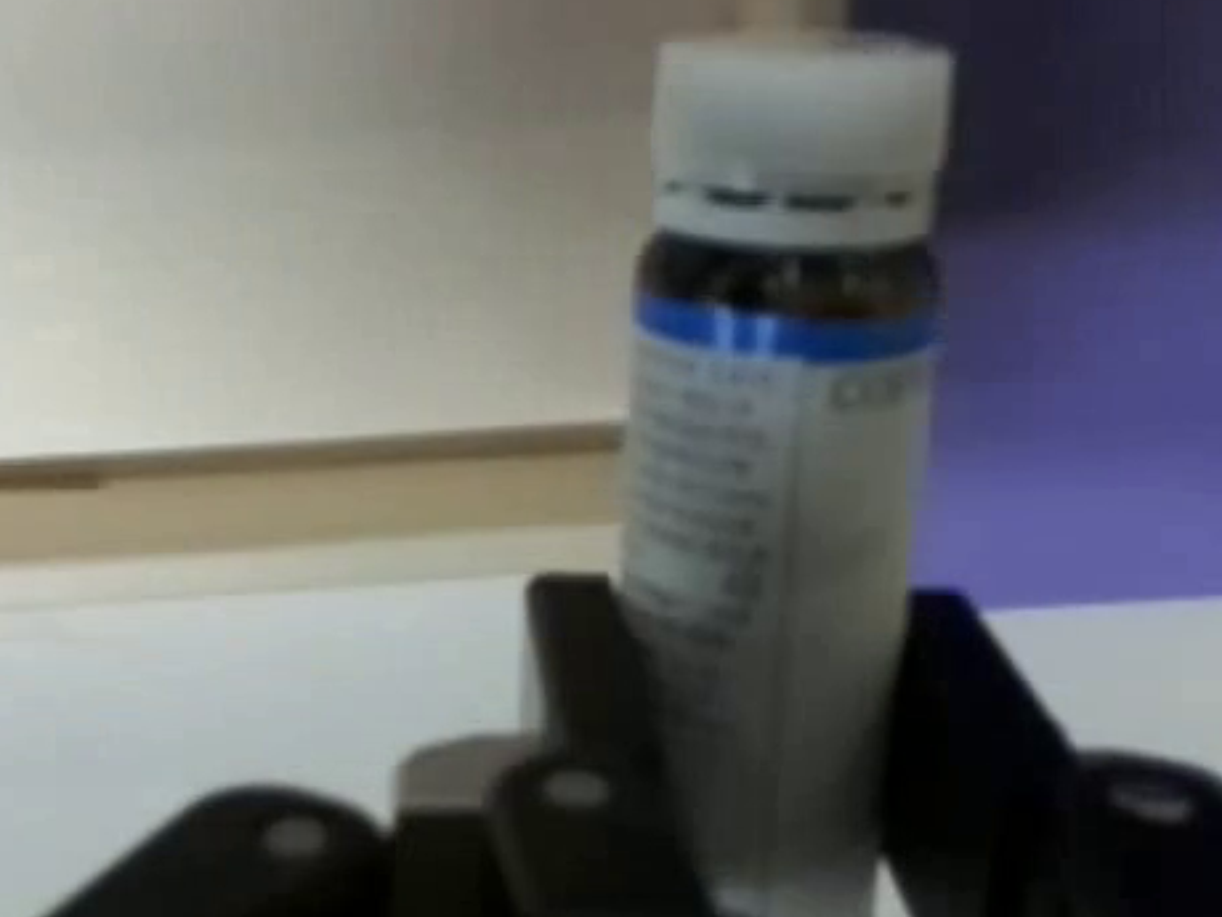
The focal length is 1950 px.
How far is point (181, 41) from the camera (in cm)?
23.7
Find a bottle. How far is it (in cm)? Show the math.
Location: (790, 493)
Edge pixels: (623, 503), (912, 525)
Span in pixels = √((912 − 623)² + (525 − 503)²) = 290 px
Real span ≈ 2.3 cm
Depth = focal length × real span ÷ span in pixels = 1950 × 2.3 ÷ 290 = 15.5 cm
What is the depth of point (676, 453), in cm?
15.5
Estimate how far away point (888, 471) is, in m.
0.153
